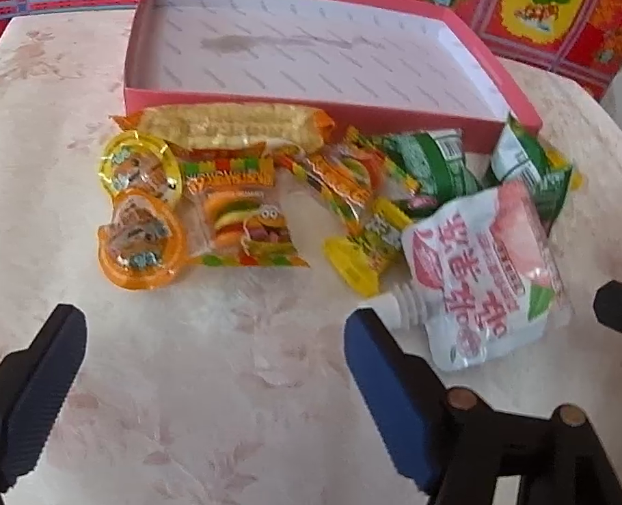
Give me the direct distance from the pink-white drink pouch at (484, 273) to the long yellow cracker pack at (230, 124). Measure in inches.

5.1 inches

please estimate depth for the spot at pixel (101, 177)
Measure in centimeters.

It's about 17.4 centimeters away.

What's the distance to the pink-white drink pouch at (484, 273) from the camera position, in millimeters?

That's 172 millimeters.

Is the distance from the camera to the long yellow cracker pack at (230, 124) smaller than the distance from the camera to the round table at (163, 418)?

No.

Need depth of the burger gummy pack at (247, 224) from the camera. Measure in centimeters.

Estimated at 16.7 centimeters.

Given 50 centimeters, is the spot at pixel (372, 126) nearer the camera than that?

Yes.

